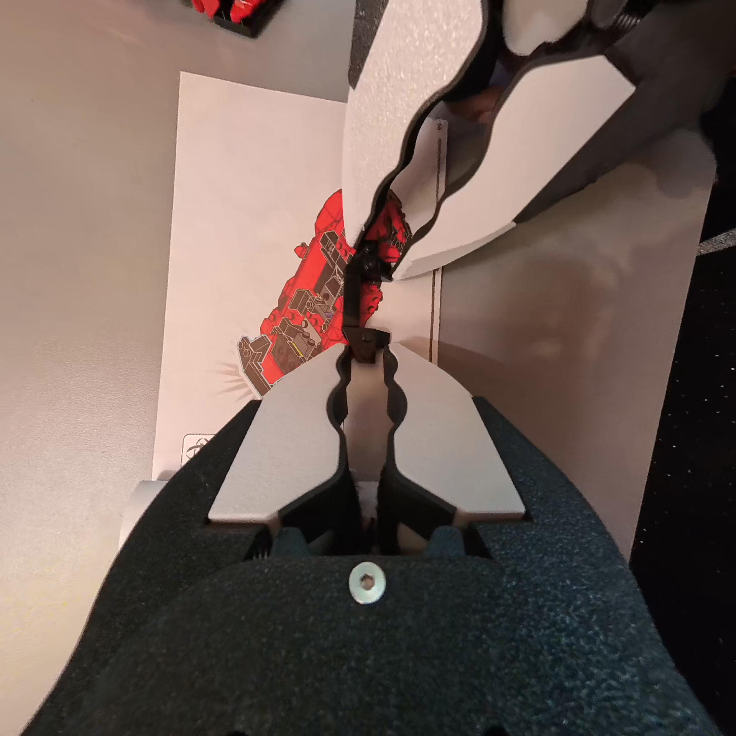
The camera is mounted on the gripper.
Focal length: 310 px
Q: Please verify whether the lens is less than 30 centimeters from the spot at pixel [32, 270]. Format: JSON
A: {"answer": true}
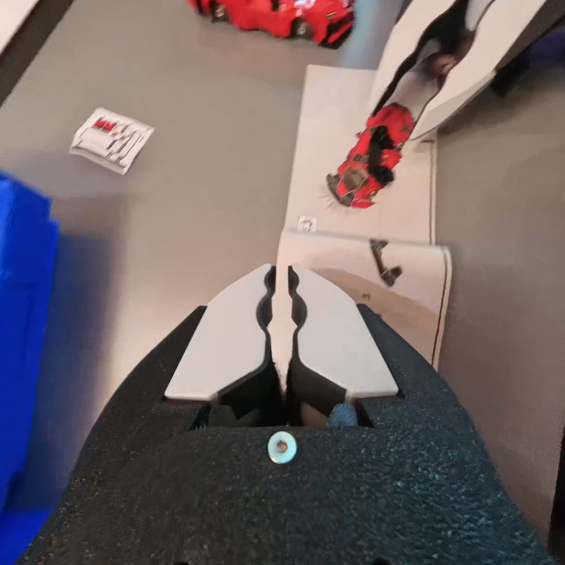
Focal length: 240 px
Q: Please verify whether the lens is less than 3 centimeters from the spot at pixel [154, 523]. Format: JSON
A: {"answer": false}
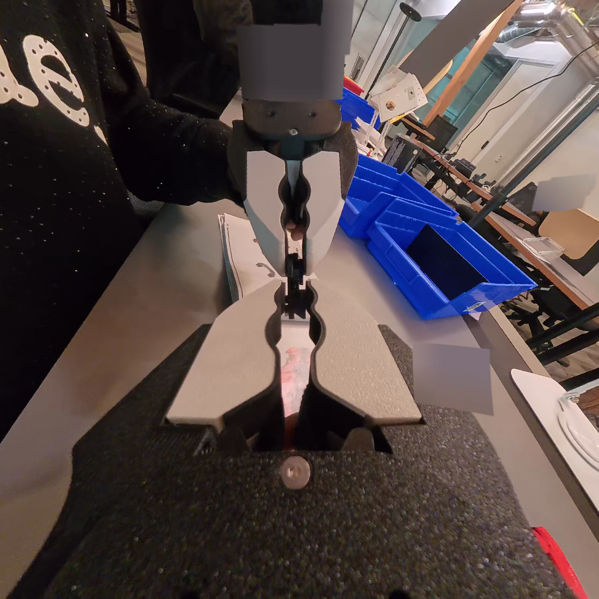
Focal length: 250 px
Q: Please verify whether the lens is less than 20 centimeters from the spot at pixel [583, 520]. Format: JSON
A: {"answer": false}
